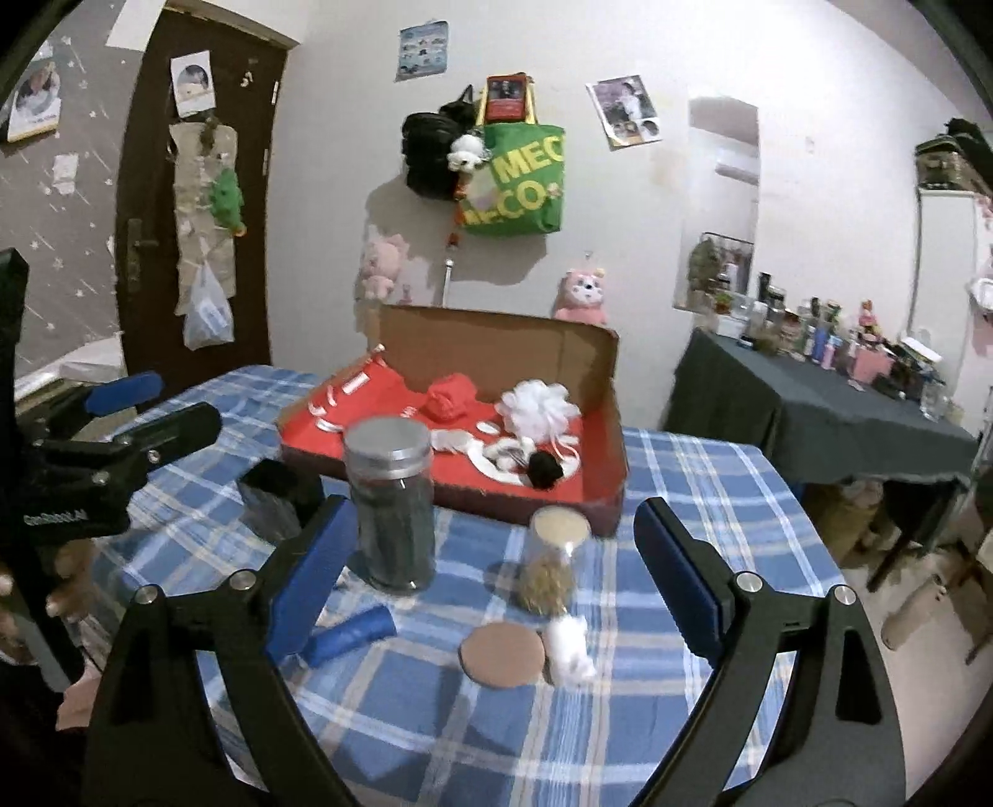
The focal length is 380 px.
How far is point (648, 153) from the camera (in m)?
1.06
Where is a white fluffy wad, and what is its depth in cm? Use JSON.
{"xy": [535, 410], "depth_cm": 47.7}
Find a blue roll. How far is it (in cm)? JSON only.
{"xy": [370, 626], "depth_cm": 21.2}
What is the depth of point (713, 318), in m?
1.17
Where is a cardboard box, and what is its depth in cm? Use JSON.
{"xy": [501, 351], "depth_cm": 55.5}
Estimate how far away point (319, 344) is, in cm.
160.6
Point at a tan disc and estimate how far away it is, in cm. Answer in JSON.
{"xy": [501, 653], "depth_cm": 21.1}
